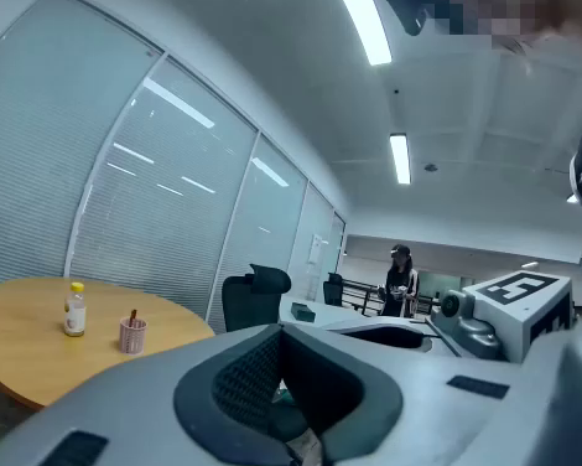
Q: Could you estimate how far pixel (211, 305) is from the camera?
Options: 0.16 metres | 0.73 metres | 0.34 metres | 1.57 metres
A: 1.57 metres
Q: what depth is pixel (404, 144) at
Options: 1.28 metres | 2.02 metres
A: 2.02 metres
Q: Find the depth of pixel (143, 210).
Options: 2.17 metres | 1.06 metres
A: 1.06 metres
